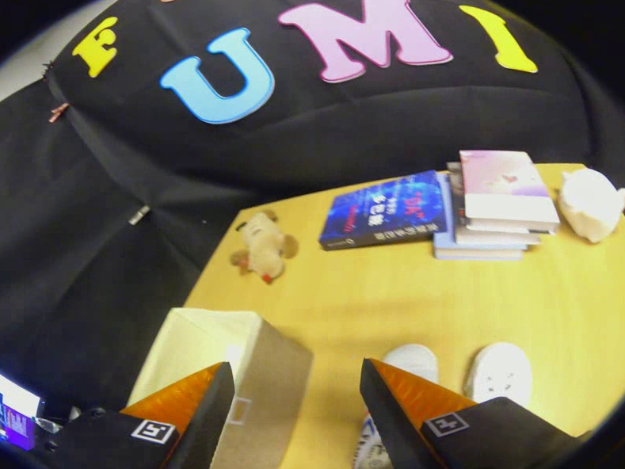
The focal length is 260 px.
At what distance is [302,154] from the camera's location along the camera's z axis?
759 mm

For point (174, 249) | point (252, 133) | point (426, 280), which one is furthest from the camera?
point (174, 249)

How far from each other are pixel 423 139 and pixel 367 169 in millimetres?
198

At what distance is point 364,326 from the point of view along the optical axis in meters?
0.387

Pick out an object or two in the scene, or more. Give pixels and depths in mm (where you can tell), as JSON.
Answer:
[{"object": "yellow worktop", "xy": [417, 299], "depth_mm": 383}, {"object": "storage box", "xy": [250, 371], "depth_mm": 239}, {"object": "blue book", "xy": [385, 208], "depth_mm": 510}, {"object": "white soft toy", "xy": [589, 202]}, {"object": "plush toy", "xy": [264, 248], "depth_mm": 590}]

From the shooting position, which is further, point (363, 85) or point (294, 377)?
point (363, 85)

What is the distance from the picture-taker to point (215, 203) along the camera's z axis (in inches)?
39.87

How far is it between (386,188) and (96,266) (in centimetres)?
105.2

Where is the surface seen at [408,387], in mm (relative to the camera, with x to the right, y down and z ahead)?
(46, 78, 93)

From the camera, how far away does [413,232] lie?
0.447 metres

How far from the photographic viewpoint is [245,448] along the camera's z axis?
192 mm

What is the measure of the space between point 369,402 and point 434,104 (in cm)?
70.2

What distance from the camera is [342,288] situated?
1.544 feet

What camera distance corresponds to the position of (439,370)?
27.5cm

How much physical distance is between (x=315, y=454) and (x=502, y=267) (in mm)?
441

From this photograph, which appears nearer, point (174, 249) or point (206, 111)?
point (206, 111)

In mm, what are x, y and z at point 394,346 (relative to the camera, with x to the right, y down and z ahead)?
(124, 186, 337)

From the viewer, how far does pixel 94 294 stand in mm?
705
